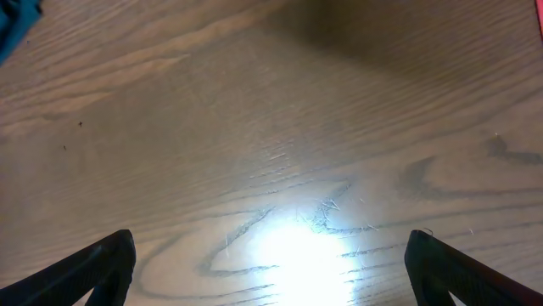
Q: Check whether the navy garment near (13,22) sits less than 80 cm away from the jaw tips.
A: Yes.
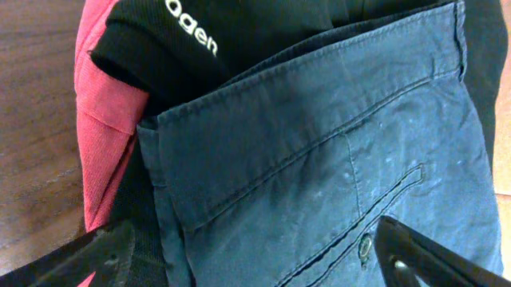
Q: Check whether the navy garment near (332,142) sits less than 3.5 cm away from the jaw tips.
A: No.
